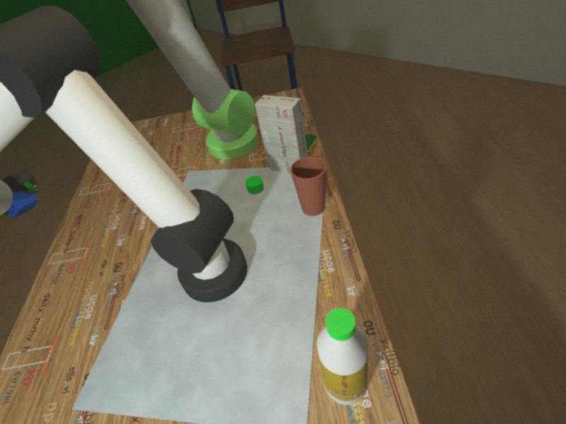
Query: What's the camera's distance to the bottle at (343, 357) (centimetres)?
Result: 37.7 centimeters
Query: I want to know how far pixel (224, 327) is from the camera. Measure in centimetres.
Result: 56.6 centimeters
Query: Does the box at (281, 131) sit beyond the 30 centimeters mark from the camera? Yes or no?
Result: yes
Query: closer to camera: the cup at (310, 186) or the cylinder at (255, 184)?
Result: the cup
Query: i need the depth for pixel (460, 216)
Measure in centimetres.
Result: 160.0 centimeters
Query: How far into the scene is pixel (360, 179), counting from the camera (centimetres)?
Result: 187.8 centimeters
